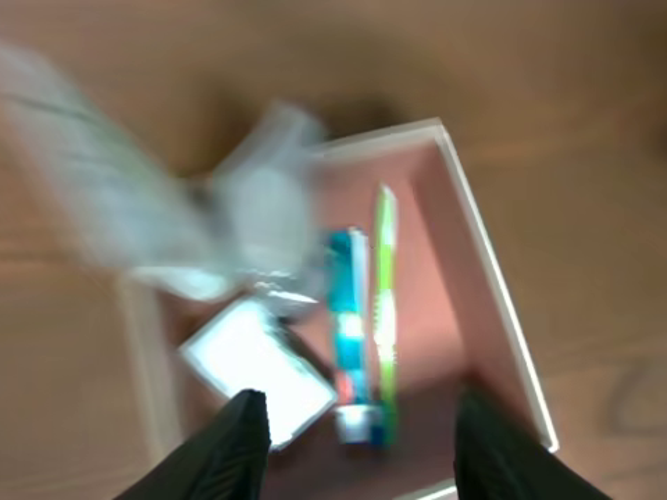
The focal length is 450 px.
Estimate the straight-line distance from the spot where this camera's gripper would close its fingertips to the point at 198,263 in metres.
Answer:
0.145

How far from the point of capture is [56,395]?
1.000 ft

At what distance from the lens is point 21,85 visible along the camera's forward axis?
13.62 inches

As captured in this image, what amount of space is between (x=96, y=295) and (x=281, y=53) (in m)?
0.231

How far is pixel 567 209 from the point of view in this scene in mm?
351

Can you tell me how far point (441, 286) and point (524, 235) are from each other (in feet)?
0.264

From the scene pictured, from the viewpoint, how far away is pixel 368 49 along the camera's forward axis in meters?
0.369

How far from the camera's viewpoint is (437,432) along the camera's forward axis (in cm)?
31.1

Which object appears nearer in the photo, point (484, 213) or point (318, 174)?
point (318, 174)

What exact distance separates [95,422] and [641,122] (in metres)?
0.479

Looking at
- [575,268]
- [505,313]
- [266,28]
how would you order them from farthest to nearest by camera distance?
[266,28] → [575,268] → [505,313]

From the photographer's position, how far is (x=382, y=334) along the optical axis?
321 mm

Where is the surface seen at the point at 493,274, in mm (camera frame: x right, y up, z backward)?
(89, -13, -246)

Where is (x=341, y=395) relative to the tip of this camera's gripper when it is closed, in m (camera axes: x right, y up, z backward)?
(0.003, -0.066, -0.216)

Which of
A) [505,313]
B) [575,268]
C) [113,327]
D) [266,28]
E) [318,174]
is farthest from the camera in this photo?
[266,28]

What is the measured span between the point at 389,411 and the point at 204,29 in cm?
32.6

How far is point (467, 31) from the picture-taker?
37.8cm

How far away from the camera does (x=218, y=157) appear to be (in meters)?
0.343

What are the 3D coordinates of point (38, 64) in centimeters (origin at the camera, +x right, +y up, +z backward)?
(-22.6, 14.2, -35.0)

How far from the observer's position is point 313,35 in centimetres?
36.9

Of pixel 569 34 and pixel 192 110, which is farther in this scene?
pixel 569 34

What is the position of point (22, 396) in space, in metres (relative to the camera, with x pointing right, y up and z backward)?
(-0.206, -0.097, -0.303)

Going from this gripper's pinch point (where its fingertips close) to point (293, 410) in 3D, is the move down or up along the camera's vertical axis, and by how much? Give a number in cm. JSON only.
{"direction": "down", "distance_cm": 6.6}

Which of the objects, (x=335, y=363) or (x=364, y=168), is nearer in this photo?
(x=364, y=168)

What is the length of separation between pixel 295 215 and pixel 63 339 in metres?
0.221

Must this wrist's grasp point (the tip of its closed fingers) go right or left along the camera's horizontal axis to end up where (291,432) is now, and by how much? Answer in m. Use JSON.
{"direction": "left", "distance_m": 0.028}

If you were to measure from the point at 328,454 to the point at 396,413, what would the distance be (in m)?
0.054
